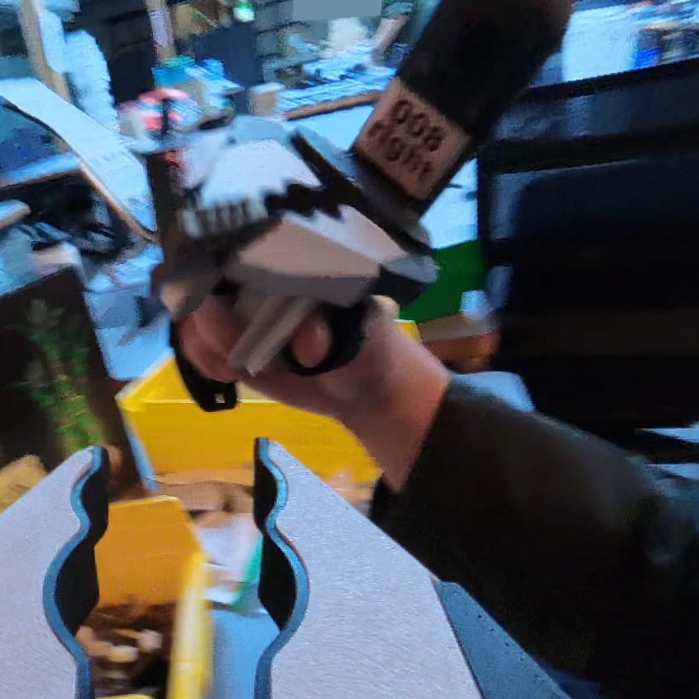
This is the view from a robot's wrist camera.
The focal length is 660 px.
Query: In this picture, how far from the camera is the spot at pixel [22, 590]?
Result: 3.1 inches
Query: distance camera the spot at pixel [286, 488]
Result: 4.5 inches
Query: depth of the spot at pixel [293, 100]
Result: 177.3 inches
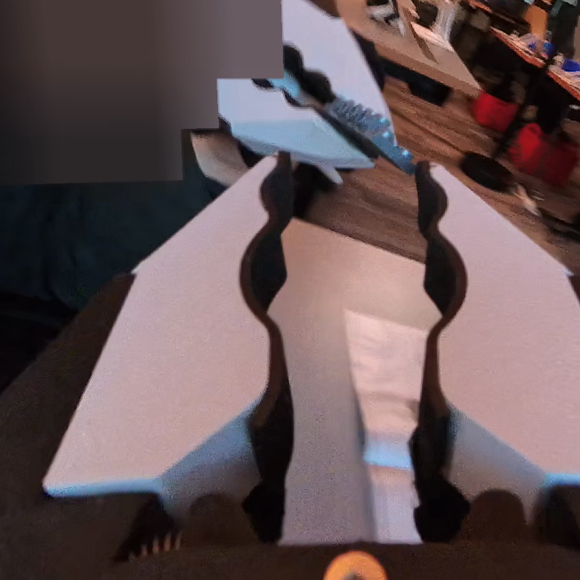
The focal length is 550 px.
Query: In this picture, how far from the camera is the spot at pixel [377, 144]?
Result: 6.8 inches
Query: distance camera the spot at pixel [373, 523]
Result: 17.6 inches
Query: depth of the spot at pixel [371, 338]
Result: 24.2 inches
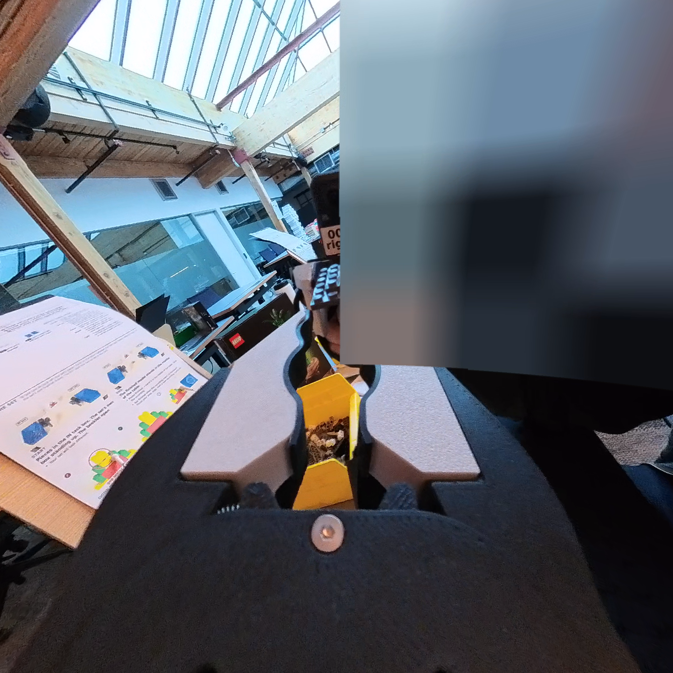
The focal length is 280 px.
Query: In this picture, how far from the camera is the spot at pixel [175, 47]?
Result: 181.1 inches
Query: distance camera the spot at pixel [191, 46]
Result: 190.7 inches
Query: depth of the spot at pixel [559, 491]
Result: 11.9 inches
